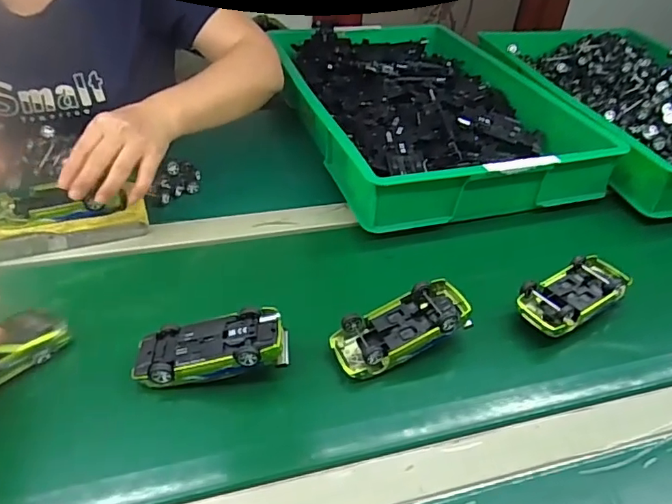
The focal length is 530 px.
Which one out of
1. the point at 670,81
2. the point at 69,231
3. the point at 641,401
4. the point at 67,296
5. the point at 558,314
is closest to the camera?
the point at 641,401

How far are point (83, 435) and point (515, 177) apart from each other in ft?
1.896

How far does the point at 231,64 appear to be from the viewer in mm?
709

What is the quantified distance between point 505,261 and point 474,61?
519mm

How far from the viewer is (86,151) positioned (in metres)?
0.550

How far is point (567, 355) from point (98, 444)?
0.512 m

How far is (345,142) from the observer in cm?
64.8

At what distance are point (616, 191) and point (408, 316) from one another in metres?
0.431

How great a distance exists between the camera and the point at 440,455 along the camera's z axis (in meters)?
0.423

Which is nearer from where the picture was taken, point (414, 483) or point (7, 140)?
point (414, 483)

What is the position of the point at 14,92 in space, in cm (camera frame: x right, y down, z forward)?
(-42.7, -21.2, 70.7)

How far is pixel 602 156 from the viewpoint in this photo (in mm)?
693

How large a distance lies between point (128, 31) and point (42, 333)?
0.460 m

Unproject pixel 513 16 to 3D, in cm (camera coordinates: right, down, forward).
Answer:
(57.4, -76.1, 172.2)

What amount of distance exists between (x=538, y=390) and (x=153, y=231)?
17.41 inches

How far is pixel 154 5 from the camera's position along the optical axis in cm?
72.9

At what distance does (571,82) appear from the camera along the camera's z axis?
102.8 cm

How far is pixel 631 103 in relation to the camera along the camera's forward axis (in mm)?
891

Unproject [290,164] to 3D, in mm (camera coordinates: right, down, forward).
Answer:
(-85, -164, 1001)

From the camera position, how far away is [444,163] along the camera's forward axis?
721 millimetres

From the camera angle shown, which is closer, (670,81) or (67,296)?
(67,296)

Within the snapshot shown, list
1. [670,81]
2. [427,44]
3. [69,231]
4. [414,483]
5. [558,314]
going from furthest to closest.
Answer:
[427,44] > [670,81] > [69,231] > [558,314] > [414,483]

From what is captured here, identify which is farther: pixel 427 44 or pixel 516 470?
pixel 427 44
